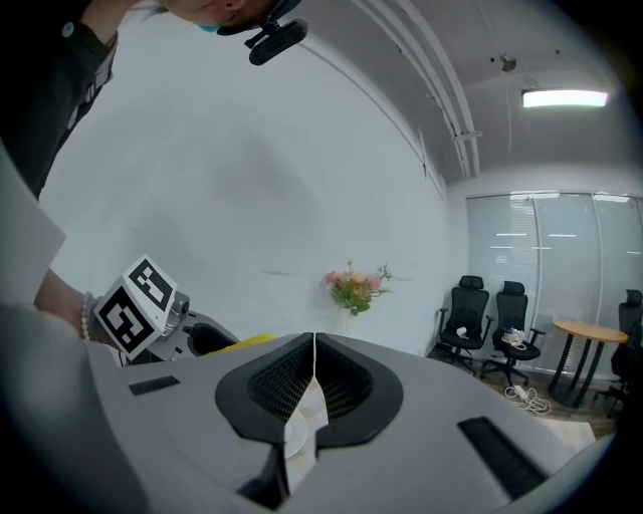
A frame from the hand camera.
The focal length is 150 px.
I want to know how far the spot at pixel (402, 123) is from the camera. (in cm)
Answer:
93.2
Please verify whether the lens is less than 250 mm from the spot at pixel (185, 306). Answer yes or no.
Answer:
Yes.
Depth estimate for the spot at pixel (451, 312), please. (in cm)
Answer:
156.4
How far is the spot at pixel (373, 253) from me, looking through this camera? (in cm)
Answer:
64.4
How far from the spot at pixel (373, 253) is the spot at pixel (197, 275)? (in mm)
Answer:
621
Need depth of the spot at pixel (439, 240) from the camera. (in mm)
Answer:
1431
